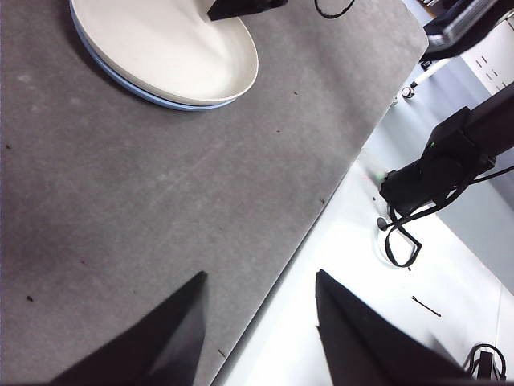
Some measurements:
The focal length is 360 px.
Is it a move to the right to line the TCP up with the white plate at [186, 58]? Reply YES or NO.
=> NO.
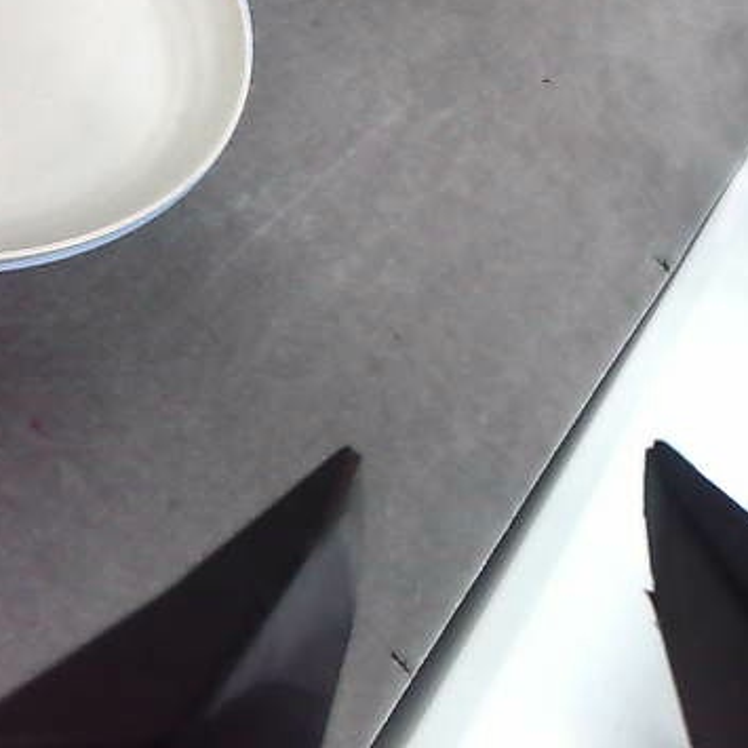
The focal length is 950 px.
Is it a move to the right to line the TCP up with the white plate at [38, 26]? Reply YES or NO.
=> NO.
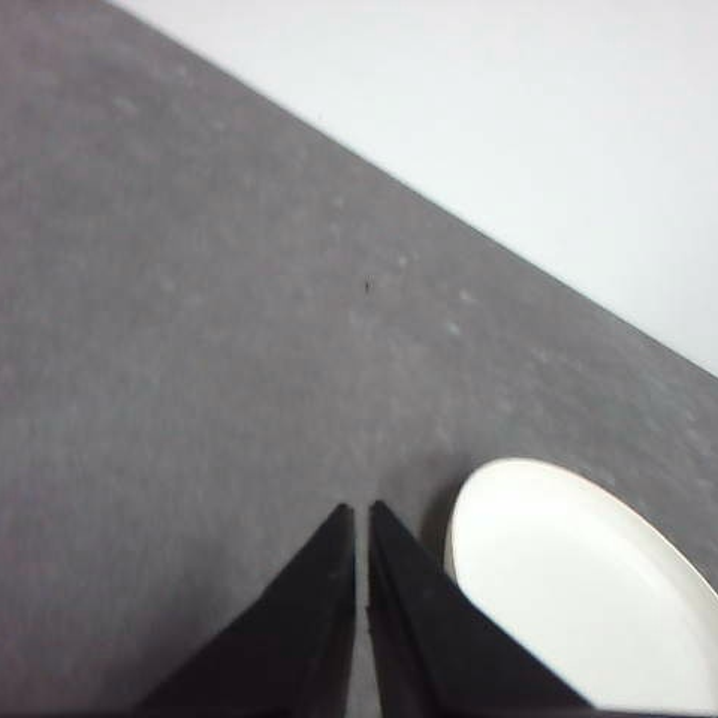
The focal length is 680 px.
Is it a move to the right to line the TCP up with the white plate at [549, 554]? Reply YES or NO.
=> YES.
